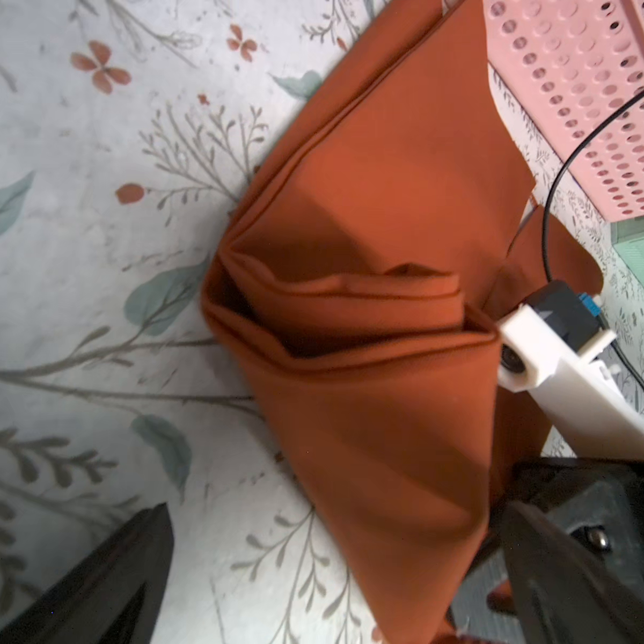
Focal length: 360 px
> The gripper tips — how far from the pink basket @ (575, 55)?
The pink basket @ (575, 55) is located 318 mm from the end effector's fingertips.
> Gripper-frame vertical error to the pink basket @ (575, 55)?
The up/down move of the end effector in its own frame that lines it up with the pink basket @ (575, 55) is 129 mm up.
